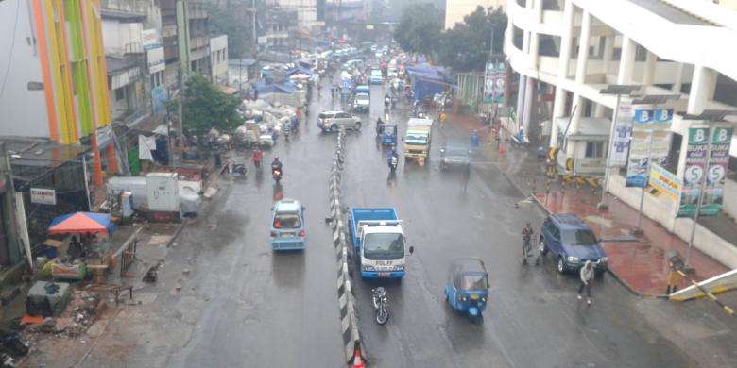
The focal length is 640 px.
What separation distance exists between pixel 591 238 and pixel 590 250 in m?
0.58

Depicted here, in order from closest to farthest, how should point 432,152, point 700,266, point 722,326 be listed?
1. point 722,326
2. point 700,266
3. point 432,152

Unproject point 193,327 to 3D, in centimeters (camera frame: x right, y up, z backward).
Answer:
(-465, -382, -1688)

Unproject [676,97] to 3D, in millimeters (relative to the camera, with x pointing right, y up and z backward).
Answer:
(13788, 3876, -28516)

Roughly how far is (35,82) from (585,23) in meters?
26.8

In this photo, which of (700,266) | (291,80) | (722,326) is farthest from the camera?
(291,80)

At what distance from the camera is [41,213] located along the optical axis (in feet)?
69.5

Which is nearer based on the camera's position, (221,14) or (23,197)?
(23,197)

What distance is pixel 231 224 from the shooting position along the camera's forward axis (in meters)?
25.9

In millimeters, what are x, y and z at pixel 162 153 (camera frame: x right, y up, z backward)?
(-11208, 1667, -34531)

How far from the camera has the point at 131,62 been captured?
37.3 m

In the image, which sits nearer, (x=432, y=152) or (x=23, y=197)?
(x=23, y=197)

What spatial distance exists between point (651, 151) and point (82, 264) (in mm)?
20708

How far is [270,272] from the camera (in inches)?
822

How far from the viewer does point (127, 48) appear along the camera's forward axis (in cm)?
3756

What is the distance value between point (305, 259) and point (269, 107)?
96.8ft

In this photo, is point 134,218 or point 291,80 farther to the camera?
point 291,80

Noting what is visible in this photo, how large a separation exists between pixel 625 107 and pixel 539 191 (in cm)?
670

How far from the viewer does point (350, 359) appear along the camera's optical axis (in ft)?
49.8

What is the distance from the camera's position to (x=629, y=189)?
2884cm

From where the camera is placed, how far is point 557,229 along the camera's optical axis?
71.8ft

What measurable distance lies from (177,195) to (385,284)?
10238 mm

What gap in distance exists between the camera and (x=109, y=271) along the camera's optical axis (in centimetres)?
2033
